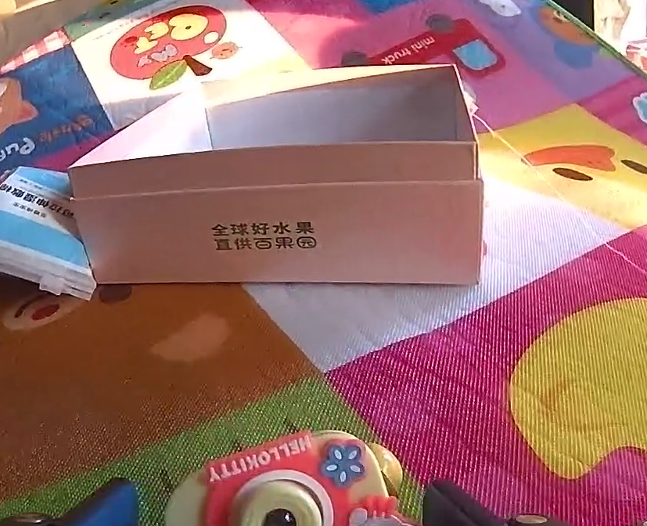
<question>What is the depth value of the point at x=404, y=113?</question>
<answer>I'd say 41 cm.</answer>
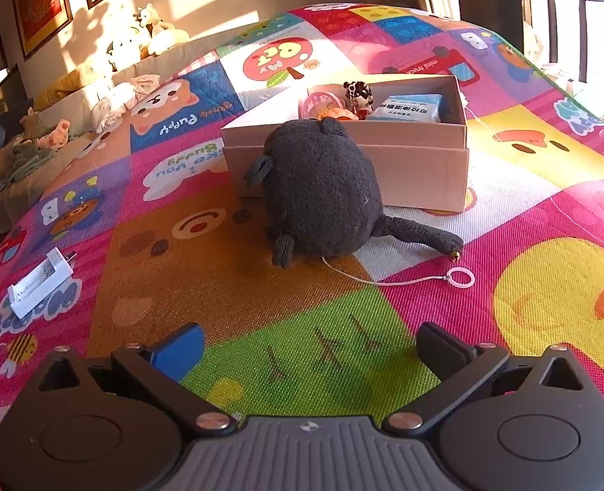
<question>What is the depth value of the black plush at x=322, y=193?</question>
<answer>I'd say 17 cm.</answer>
